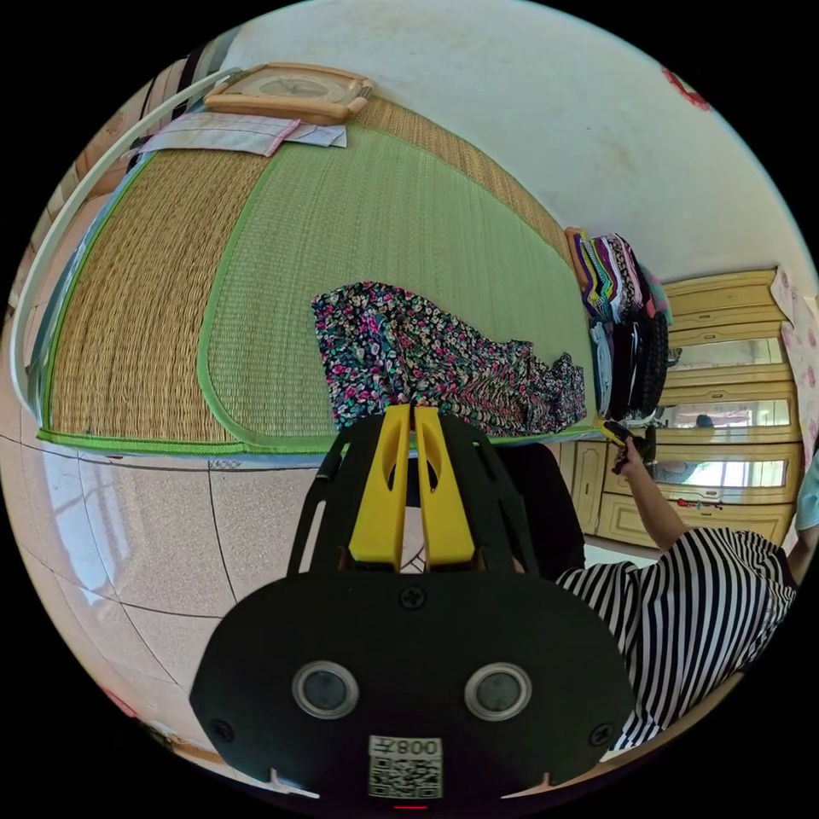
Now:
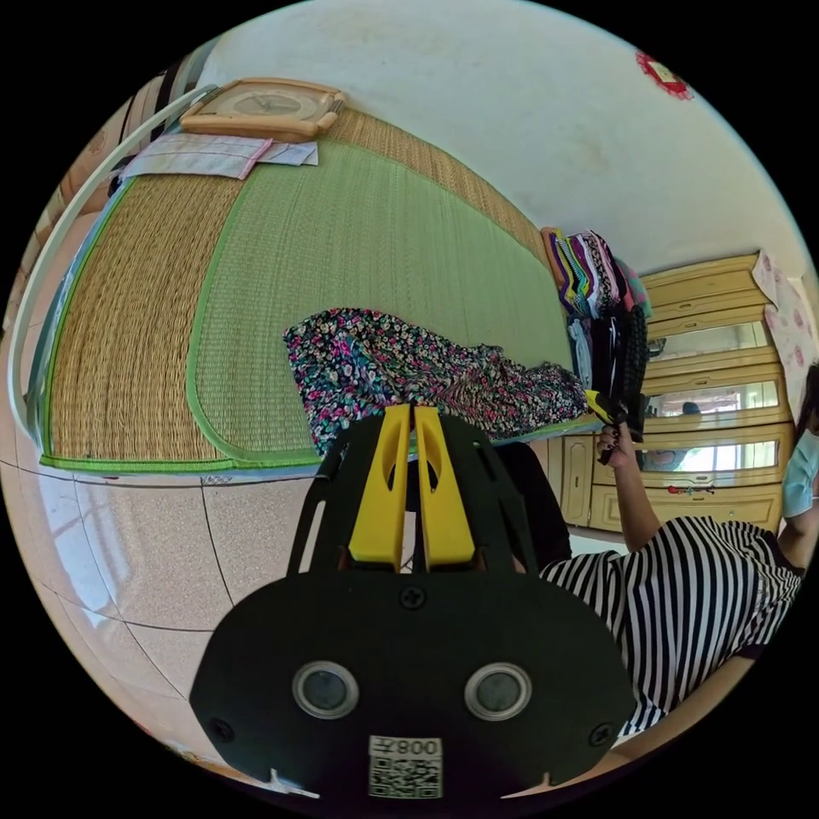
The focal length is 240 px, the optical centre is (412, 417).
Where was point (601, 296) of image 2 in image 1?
[624, 300]
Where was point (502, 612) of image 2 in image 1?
on the gripper
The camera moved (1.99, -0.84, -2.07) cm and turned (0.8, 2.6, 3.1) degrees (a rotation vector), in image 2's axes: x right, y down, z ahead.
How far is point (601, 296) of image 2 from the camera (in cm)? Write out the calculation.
Same point in image 1: (624, 300)
Lens distortion: too large to triangulate
Depth ≈ 93.4 cm
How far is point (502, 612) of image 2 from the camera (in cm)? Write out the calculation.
Same point in image 1: it moves with the camera, so can't triangulate
Depth ≈ 4.2 cm
